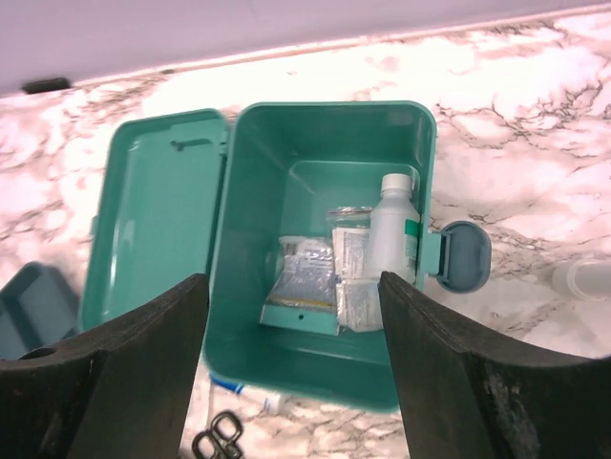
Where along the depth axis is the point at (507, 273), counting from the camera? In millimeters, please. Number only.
349

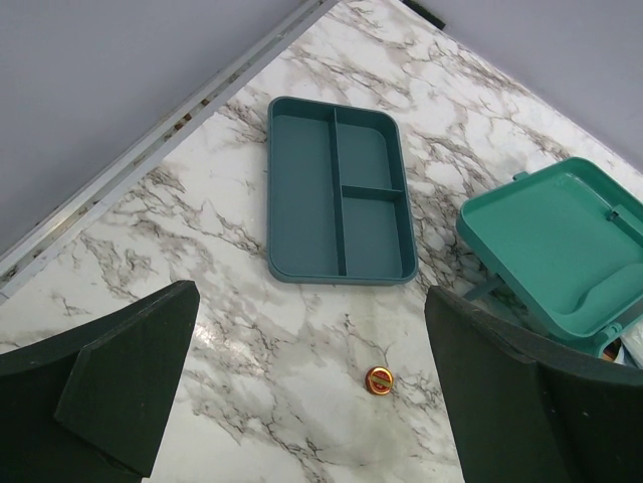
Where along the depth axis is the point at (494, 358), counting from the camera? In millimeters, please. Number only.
88

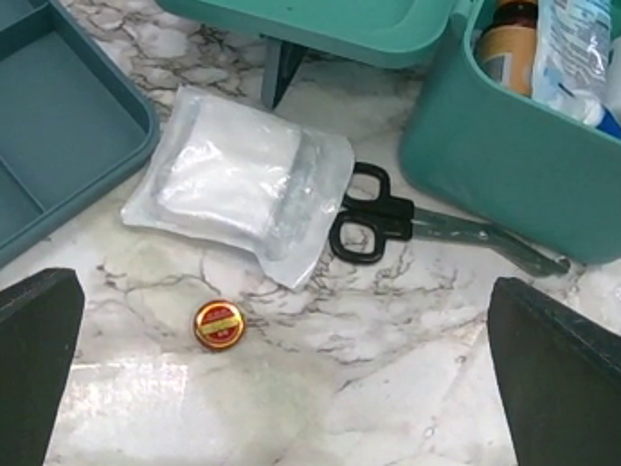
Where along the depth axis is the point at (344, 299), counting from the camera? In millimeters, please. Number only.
391

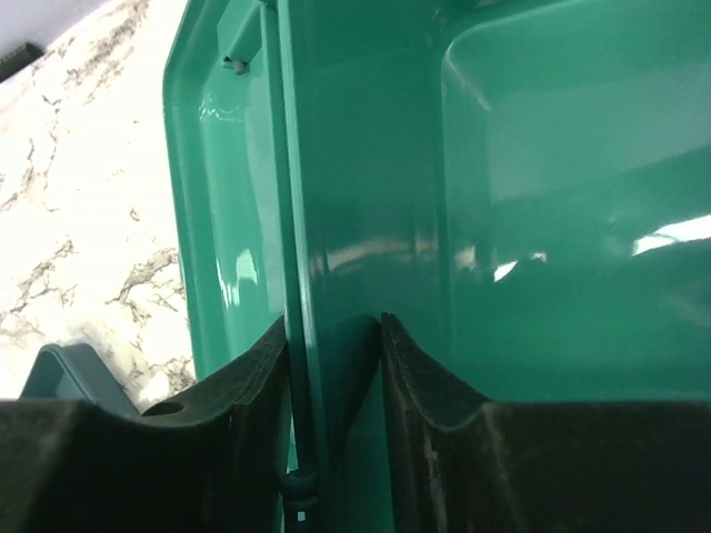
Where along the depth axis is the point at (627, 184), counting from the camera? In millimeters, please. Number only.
157

